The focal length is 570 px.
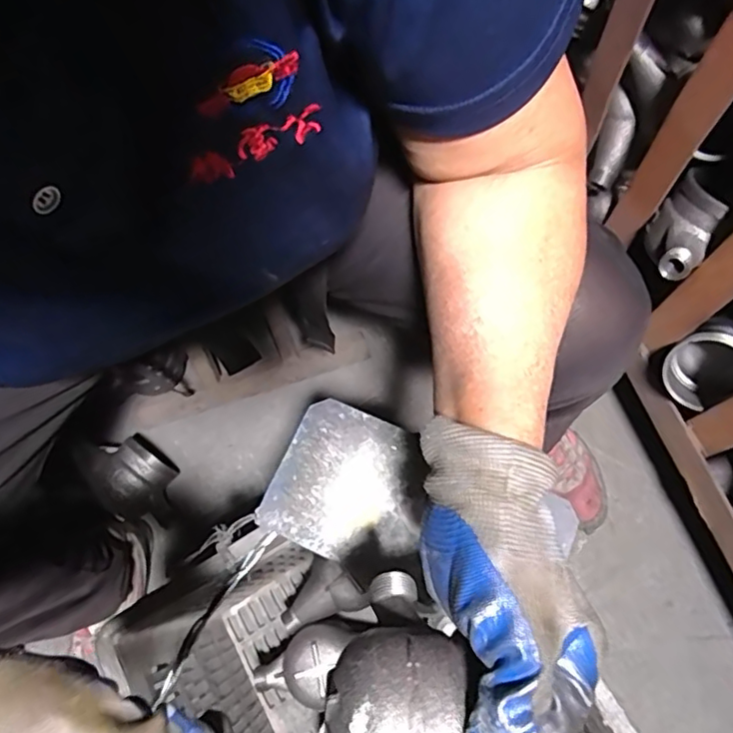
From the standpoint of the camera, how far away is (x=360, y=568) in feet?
2.00

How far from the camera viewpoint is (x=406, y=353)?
2.554ft

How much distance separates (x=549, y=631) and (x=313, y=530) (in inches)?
10.46

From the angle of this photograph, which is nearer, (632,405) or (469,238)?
(469,238)

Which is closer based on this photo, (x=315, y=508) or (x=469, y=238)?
(x=469, y=238)

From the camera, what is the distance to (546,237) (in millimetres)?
287

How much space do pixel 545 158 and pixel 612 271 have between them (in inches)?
3.45

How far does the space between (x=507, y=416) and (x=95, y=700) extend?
0.652ft

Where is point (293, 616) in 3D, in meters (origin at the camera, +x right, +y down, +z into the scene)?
(-0.080, 0.271, 0.620)

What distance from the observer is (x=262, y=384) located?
29.96 inches

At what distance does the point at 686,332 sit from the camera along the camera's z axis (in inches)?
20.90

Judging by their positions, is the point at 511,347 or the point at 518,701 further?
the point at 511,347

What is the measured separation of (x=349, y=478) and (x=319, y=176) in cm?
28.8

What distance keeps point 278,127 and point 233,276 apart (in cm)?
9.3

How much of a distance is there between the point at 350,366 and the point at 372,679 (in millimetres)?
564

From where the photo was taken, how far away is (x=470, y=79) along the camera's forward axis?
0.23 meters

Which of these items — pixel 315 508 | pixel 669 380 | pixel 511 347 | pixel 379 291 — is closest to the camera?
pixel 511 347

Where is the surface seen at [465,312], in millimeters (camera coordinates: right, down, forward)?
(50, -27, 286)

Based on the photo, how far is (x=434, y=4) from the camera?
20.0 centimetres

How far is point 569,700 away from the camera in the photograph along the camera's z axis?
0.758 ft

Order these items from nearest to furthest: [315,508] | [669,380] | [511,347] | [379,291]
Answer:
[511,347] → [379,291] → [315,508] → [669,380]

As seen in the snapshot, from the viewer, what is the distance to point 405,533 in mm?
453

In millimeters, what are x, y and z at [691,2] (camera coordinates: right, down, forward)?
(259, -290, 456)
